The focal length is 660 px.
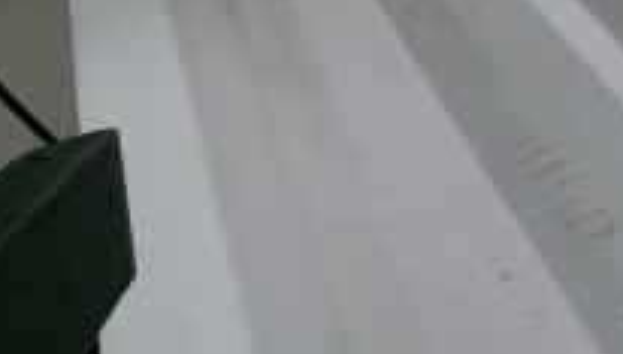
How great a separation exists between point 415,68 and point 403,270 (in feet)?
0.452

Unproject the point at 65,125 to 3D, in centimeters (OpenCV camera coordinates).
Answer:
(-48.3, -10.6, 135.7)

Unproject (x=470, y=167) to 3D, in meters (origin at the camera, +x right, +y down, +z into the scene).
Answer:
(0.083, -0.005, 0.337)

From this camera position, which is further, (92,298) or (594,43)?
(594,43)

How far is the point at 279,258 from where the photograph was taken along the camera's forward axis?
32.1cm

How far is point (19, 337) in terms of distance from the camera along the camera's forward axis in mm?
71

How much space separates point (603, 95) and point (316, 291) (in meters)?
0.196

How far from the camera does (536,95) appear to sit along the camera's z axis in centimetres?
36.2

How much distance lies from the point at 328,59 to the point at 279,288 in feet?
0.516

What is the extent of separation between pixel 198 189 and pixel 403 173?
0.353ft

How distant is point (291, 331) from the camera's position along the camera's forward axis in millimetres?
298

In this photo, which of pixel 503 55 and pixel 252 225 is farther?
pixel 503 55

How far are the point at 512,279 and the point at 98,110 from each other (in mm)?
257

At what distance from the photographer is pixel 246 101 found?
0.391m

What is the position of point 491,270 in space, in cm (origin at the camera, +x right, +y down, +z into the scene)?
(8.3, 4.3, 30.0)

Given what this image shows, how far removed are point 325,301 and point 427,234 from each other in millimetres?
58

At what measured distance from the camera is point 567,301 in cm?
28.6

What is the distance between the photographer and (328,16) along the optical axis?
43.2cm

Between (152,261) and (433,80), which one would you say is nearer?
(152,261)

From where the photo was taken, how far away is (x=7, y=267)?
0.228 ft

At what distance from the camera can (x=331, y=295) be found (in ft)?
1.002

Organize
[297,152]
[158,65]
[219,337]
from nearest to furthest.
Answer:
[219,337]
[297,152]
[158,65]

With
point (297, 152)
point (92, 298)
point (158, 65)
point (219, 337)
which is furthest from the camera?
point (158, 65)
